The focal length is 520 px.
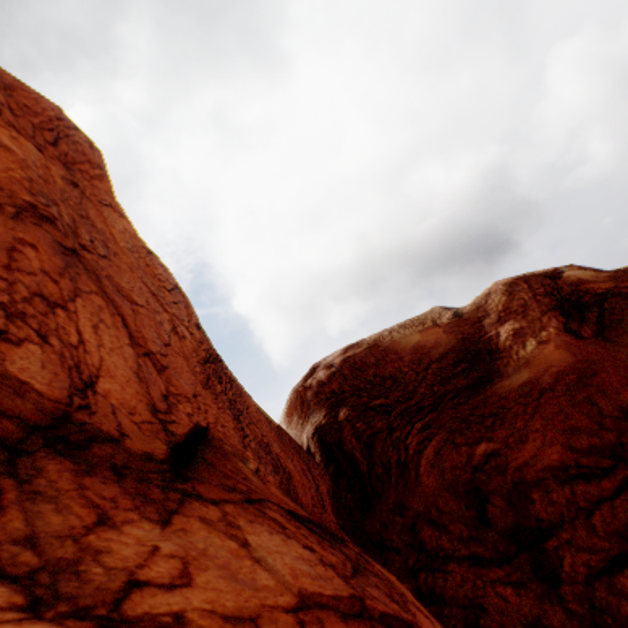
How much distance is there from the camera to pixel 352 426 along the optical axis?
15171 mm

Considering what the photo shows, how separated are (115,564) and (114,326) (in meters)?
4.41

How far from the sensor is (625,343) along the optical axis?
13.5 meters

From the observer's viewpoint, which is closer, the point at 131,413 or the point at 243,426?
the point at 131,413

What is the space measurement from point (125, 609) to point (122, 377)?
4.08 meters

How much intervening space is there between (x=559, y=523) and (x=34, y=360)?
11.2 m

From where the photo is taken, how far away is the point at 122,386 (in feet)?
22.0

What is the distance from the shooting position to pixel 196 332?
1102cm

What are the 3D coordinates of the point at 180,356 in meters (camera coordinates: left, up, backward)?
(2.47, -0.84, -9.44)

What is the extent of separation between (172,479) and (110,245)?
5.85 meters

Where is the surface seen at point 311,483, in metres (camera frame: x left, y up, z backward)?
(0.06, -3.72, -10.84)

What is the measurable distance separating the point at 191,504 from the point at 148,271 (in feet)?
22.8

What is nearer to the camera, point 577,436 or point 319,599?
point 319,599

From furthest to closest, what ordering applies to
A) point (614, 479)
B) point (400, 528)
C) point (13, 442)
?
point (400, 528) > point (614, 479) > point (13, 442)

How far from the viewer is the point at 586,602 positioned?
10637mm

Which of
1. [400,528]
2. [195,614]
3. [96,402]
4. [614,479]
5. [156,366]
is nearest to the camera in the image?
[195,614]

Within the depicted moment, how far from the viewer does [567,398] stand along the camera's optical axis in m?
12.8

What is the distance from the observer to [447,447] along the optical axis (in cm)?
1338

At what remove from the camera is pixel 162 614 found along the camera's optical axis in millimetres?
3196

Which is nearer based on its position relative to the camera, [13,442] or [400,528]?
[13,442]

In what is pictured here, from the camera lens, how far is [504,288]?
1613 cm

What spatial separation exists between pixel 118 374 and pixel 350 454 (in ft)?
30.6

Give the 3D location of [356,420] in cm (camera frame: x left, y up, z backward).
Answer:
(-128, -327, -1532)
